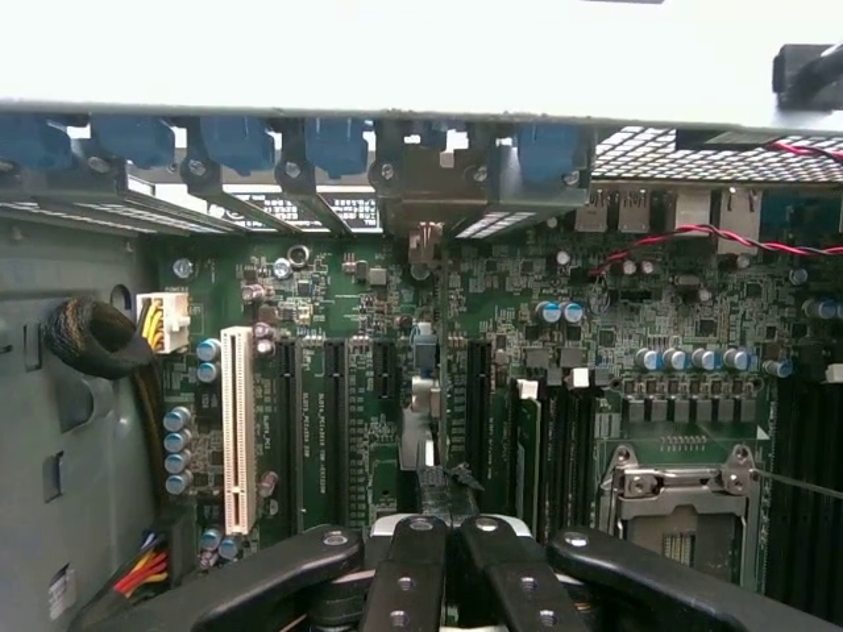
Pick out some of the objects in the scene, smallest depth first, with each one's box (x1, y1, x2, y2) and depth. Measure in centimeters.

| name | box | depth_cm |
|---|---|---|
| blue plastic clip | [0, 115, 74, 170] | 9.9 |
| blue plastic clip | [200, 116, 275, 175] | 10.0 |
| blue plastic clip | [91, 115, 175, 169] | 10.0 |
| blue plastic clip | [306, 118, 367, 179] | 10.1 |
| blue plastic clip | [515, 124, 580, 183] | 10.3 |
| black cable bundle | [45, 296, 154, 379] | 15.9 |
| white power connector | [136, 292, 191, 354] | 20.4 |
| white PCI slot | [221, 327, 257, 535] | 21.3 |
| blue capacitor | [196, 338, 221, 362] | 21.5 |
| blue capacitor | [196, 362, 220, 383] | 21.5 |
| blue capacitor | [162, 406, 192, 432] | 21.6 |
| blue capacitor | [163, 429, 192, 453] | 21.7 |
| blue capacitor | [163, 450, 192, 474] | 21.7 |
| blue capacitor | [165, 470, 192, 495] | 21.7 |
| blue capacitor | [199, 528, 223, 552] | 22.0 |
| black memory slot | [371, 340, 400, 400] | 22.2 |
| blue capacitor | [217, 536, 241, 561] | 22.2 |
| black memory slot | [324, 338, 349, 524] | 22.2 |
| black memory slot | [465, 340, 491, 485] | 22.2 |
| black memory slot | [271, 340, 303, 537] | 22.4 |

